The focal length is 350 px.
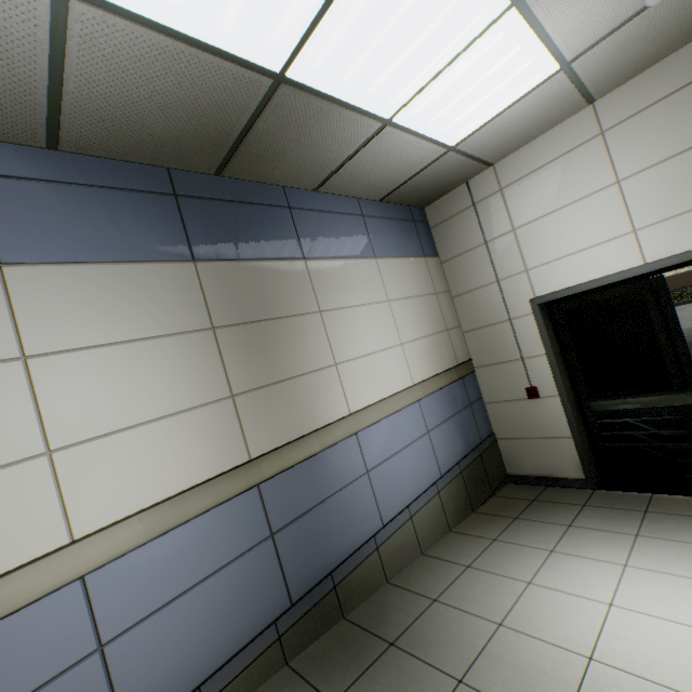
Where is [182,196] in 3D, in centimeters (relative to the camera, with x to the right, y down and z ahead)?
(-119, -109, 252)

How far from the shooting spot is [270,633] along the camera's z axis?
2238mm

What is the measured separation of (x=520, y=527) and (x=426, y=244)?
11.2ft

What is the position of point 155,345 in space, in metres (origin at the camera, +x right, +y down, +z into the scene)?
(-1.20, 0.00, 2.18)

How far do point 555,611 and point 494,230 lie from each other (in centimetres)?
370

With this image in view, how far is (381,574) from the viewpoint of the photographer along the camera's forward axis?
2.92 metres

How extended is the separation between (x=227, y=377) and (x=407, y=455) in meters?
1.98

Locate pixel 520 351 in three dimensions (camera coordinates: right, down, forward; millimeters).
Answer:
(2129, 73, 4219)

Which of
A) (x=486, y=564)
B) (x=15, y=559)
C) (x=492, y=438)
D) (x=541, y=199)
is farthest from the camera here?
(x=492, y=438)

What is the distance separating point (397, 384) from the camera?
3619mm

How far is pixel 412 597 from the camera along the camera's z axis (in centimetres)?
268

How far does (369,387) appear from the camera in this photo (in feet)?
11.0

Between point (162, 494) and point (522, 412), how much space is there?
4.04 meters

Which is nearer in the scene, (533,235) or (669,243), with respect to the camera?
(669,243)

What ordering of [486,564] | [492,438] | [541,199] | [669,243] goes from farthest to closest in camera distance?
[492,438], [541,199], [669,243], [486,564]

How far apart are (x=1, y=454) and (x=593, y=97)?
5.12 meters

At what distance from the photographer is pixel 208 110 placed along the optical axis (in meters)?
2.08

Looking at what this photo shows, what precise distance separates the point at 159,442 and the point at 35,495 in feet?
1.89

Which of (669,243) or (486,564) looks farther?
(669,243)

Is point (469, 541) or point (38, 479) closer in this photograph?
point (38, 479)

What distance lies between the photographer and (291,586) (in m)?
2.41

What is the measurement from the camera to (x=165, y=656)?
1879 mm

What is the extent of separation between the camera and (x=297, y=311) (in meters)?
2.98
